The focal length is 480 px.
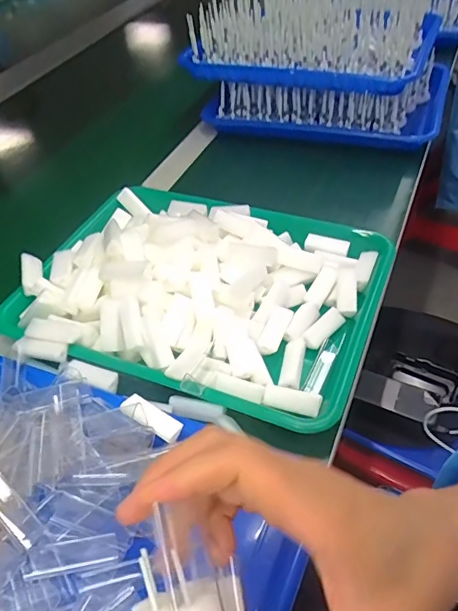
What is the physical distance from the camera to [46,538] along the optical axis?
0.309 metres

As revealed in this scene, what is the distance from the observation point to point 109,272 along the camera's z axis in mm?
444

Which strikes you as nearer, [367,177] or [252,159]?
[367,177]

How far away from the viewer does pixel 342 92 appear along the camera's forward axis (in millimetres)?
668

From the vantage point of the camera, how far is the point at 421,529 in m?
0.193

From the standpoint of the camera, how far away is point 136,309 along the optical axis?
421 mm

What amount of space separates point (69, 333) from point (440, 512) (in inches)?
12.56

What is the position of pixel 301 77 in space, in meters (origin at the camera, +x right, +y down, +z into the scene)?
(0.097, -0.303, 0.666)

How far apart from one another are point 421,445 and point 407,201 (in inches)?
12.65

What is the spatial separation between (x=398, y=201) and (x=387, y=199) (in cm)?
6.2

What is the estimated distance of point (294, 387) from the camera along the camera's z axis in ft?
1.304

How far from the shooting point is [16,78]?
1.291 metres

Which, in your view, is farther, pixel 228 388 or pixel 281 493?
pixel 228 388

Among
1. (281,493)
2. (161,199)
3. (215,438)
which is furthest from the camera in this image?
(161,199)

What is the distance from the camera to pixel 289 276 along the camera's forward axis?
0.475 meters

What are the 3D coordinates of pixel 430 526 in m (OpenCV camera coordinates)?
(0.086, 0.095, 0.199)

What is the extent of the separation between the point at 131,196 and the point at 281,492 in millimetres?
480

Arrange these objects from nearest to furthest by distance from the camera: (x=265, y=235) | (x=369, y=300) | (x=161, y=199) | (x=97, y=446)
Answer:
1. (x=97, y=446)
2. (x=369, y=300)
3. (x=265, y=235)
4. (x=161, y=199)

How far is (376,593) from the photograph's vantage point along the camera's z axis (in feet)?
0.569

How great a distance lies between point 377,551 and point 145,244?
0.347 meters

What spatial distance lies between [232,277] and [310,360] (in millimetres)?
109

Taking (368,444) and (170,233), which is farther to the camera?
(368,444)

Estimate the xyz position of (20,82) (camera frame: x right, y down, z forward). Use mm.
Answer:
(-532, -567, 1291)
